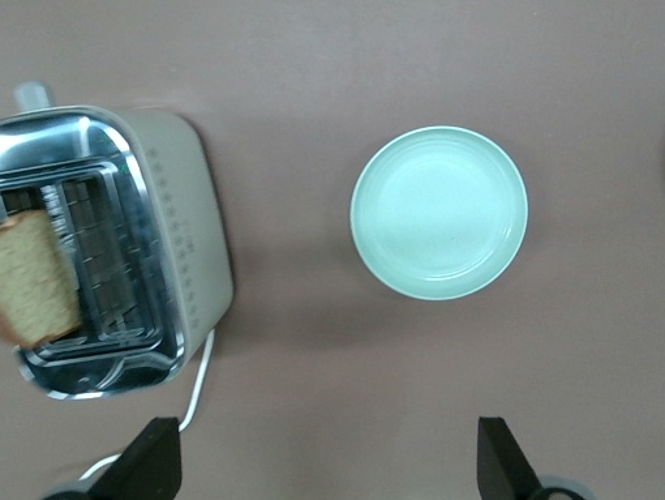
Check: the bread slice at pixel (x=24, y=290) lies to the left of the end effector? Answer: Yes.
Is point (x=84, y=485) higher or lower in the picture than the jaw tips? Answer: Lower.
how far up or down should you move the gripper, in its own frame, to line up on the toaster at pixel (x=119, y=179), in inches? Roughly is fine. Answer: 3 inches up.
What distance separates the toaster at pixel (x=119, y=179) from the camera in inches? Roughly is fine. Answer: Approximately 16 inches.
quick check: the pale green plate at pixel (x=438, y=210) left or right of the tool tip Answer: Right.
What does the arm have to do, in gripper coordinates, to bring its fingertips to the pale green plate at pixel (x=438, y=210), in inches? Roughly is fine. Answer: 4 inches right, then 2 inches up, then 17 inches forward.
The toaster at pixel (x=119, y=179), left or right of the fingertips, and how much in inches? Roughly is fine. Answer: 7 inches left.
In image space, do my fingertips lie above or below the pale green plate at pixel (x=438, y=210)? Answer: Below.
